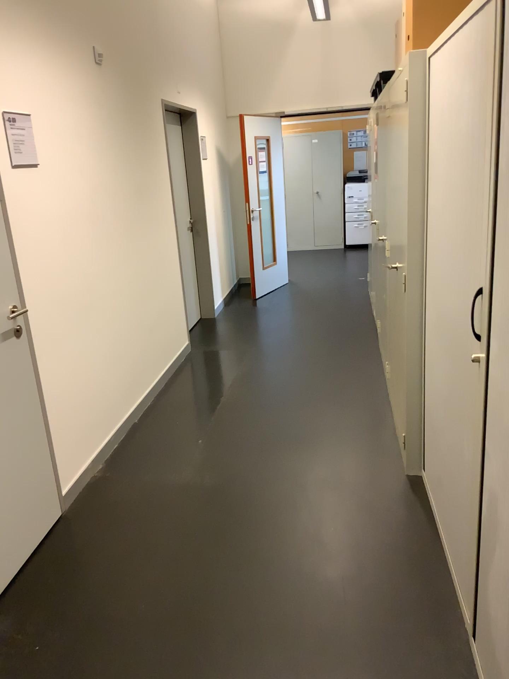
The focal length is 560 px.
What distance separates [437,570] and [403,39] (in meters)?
2.25

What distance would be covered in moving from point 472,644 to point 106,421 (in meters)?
2.20

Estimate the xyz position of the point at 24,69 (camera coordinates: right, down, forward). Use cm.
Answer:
(-98, -113, 241)

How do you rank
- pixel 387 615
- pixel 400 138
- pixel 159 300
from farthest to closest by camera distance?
1. pixel 159 300
2. pixel 400 138
3. pixel 387 615

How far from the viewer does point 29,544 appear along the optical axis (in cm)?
232

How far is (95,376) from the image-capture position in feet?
10.0

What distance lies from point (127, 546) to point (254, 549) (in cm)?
54

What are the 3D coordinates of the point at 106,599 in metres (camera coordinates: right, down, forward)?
(-0.55, 0.99, 2.10)

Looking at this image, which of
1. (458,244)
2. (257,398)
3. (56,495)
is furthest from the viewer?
(257,398)

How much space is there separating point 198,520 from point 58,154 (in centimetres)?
184

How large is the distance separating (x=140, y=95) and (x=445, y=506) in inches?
131

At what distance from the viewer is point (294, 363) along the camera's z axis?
443 cm

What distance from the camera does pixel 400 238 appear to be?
2861 mm

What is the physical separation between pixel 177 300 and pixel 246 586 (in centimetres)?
298

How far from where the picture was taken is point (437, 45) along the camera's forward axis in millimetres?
1940

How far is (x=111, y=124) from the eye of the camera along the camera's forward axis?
11.0 ft

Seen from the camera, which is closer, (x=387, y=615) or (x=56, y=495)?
(x=387, y=615)

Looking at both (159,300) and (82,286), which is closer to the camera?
(82,286)

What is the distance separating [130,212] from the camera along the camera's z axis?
11.9 feet

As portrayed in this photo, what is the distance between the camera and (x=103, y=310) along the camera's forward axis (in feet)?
10.4

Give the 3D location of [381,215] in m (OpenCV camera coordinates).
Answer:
(0.77, -0.70, 3.38)

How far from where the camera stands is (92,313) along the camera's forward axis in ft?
9.98

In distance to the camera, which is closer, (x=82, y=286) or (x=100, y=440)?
(x=82, y=286)
